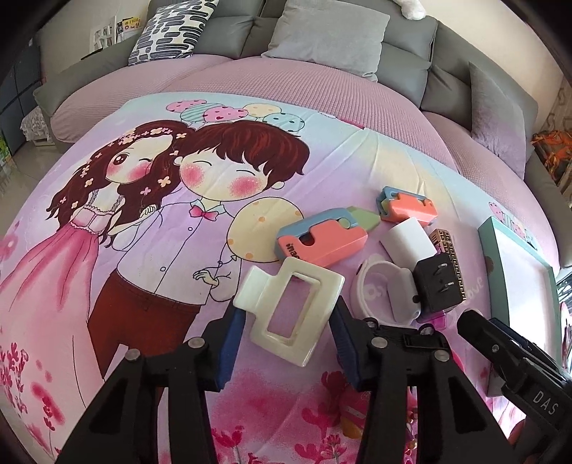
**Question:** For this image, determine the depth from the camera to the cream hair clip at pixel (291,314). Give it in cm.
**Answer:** Around 14.2 cm.

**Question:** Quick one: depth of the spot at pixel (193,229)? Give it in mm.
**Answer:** 168 mm or so.

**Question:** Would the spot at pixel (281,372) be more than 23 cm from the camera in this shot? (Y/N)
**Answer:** N.

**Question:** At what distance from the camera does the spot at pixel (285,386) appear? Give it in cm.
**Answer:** The camera is 11.8 cm from the spot at pixel (285,386).

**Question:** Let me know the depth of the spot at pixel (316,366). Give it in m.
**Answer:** Its depth is about 0.127 m.

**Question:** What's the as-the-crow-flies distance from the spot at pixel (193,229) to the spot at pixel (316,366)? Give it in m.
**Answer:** That's roughly 0.139 m.

